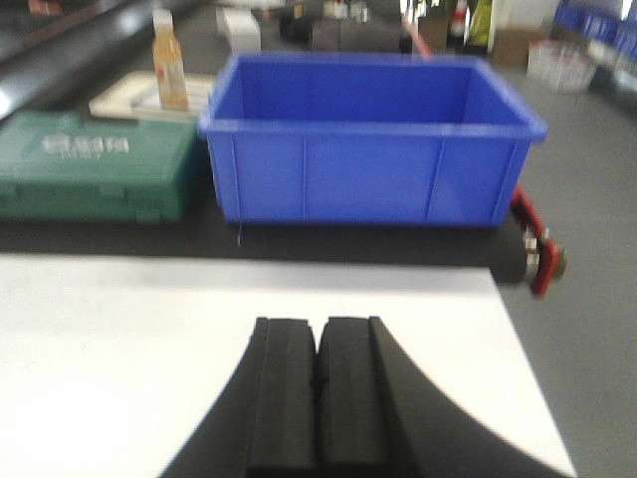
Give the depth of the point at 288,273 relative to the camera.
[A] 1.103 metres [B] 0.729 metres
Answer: B
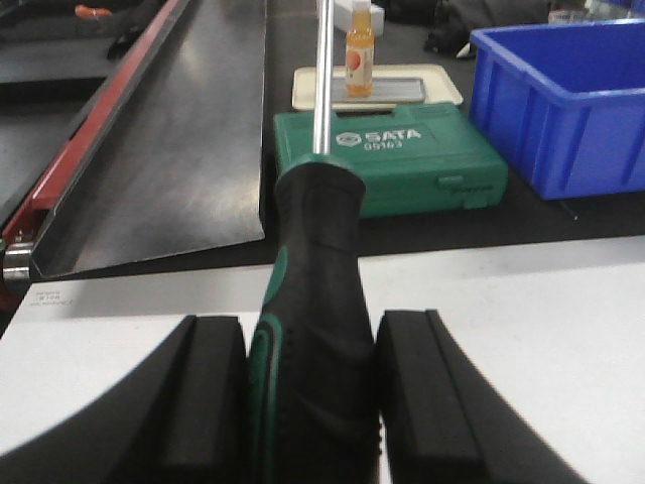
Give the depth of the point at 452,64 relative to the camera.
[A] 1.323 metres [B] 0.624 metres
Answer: A
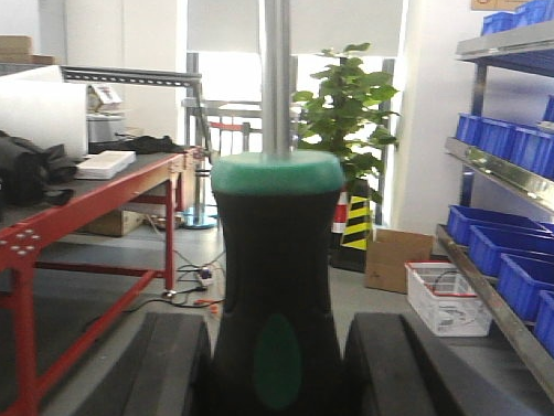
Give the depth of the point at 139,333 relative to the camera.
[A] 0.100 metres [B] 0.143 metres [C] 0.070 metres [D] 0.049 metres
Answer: A
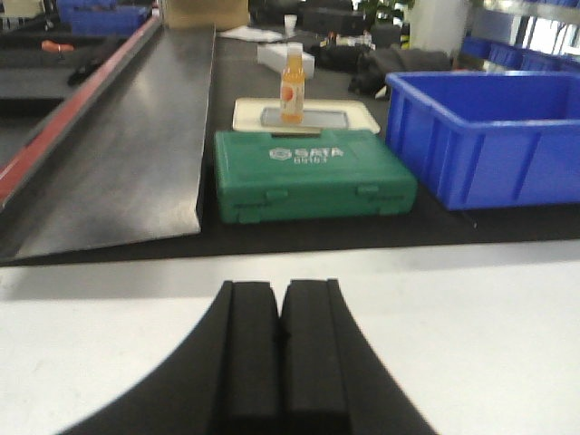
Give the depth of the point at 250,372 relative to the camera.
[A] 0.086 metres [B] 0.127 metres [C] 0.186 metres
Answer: A
